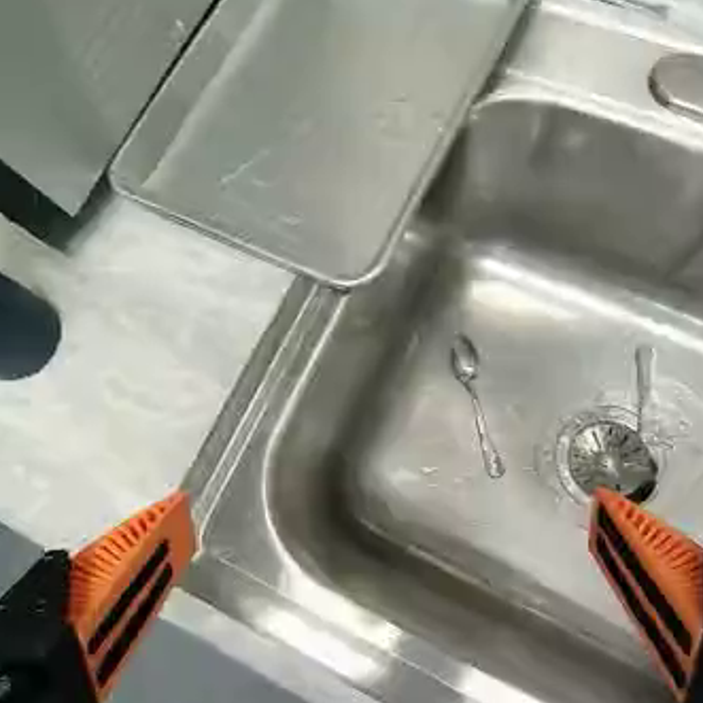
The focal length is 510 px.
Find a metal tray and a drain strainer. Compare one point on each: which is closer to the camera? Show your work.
Metal tray: pixel (294, 136), depth ≈ 41.0 cm
Drain strainer: pixel (602, 451), depth ≈ 54.4 cm
Compare the depths: 41.0 < 54.4
Answer: metal tray
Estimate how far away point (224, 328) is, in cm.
38.5
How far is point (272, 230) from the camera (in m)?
0.385
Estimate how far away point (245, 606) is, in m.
0.339
